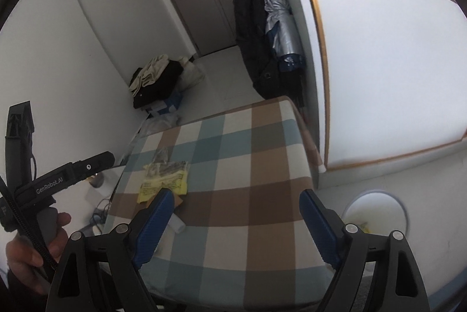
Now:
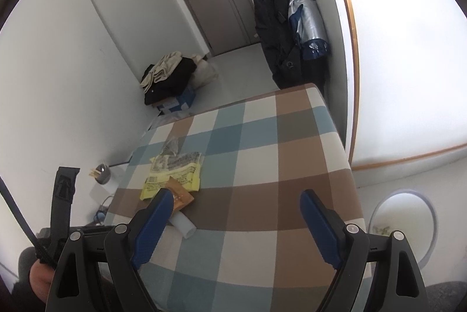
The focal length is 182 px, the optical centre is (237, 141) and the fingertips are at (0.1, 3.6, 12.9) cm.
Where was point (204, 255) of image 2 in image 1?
[192, 246]
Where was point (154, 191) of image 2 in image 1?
[150, 195]
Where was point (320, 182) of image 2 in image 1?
[283, 187]
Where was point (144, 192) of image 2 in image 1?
[140, 196]
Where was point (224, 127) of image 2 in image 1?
[207, 138]
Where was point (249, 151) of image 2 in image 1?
[227, 160]
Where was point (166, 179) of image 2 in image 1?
[158, 185]
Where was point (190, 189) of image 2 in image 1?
[179, 193]
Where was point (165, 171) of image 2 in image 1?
[158, 177]
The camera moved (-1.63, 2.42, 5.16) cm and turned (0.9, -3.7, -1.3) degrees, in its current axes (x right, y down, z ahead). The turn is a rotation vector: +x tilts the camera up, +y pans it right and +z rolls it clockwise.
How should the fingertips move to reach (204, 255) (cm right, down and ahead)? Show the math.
Same point in image 1: (192, 246)
Lens distortion: too large to triangulate
Depth by eye ≈ 18.3 cm
Right of the camera ≈ -4.0 cm
Down from the camera ≈ 13.7 cm
From the fingertips = (right, down, depth) − fingertips = (-4.0, 13.7, 18.3) − (0.1, 3.6, 12.9) = (-4.1, 10.1, 5.4) cm
Between the fingers? no
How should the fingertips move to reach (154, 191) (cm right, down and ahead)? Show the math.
Same point in image 1: (150, 195)
Lens distortion: too large to triangulate
Depth by eye ≈ 28.2 cm
Right of the camera ≈ -14.4 cm
Down from the camera ≈ 8.8 cm
From the fingertips = (right, down, depth) − fingertips = (-14.4, 8.8, 28.2) − (0.1, 3.6, 12.9) = (-14.5, 5.2, 15.3) cm
Between the fingers? no
